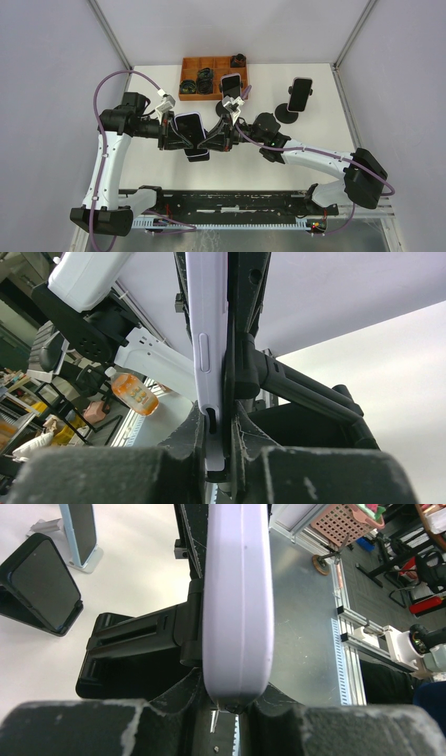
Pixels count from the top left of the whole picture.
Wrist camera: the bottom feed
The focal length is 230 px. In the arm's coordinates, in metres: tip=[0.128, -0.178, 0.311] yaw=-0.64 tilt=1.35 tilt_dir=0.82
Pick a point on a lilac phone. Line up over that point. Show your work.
Lilac phone: at (239, 609)
Going straight down, the gripper lands at: (146, 709)
Gap right in the image ~ -0.031 m (as if seen from straight overhead; perspective puts the point's pixel right of the landing spot)
Gap up in the image ~ -0.010 m (as if seen from straight overhead; perspective puts the point's pixel above the landing spot)
Image right, in the arm's axes = (cos(yaw), sin(yaw)) = (cos(-0.64), sin(-0.64)) = (0.802, -0.597)
Image up, in the arm's axes = (-sin(yaw), cos(yaw)) = (0.597, 0.802)
Move = gap right * image right + gap up * image up = -0.031 * (0.802, -0.597) + (-0.010) * (0.597, 0.802) = (-0.031, 0.010) m
Target = tip + move = (0.128, -0.178) + (-0.031, 0.010) = (0.097, -0.168) m
Length of the move = sqrt((-0.031)**2 + 0.010**2) = 0.033 m
Lined up already (within 0.02 m)? 0.033 >= 0.02, so no
